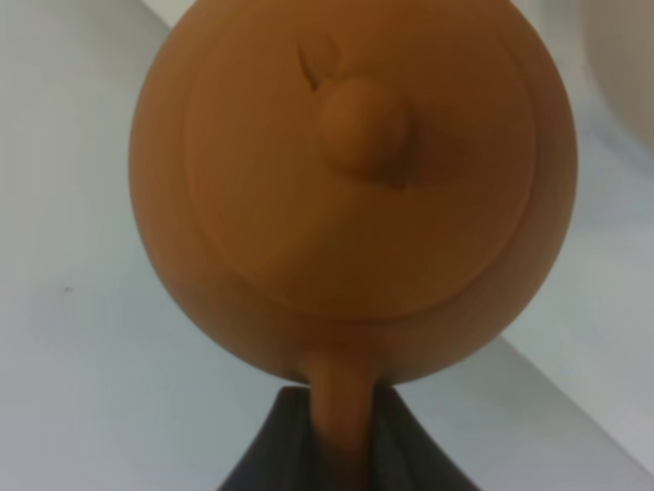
the surface at x=642, y=202 camera depth (cm) = 21
the surface at x=355, y=446 camera depth (cm) = 9
the surface at x=600, y=191 camera depth (cm) = 22
the surface at x=286, y=438 camera depth (cm) = 8
Euclidean distance the surface at x=286, y=438 to the surface at x=600, y=191 (cm) = 18
